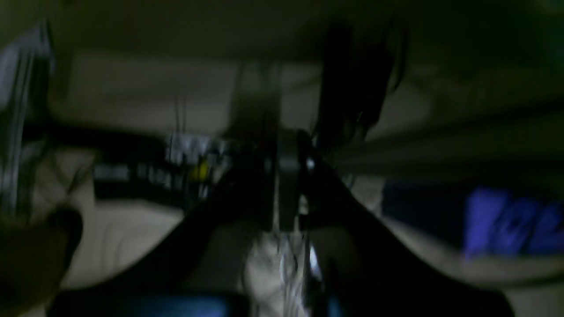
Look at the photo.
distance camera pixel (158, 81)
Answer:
Around 21.6 centimetres.
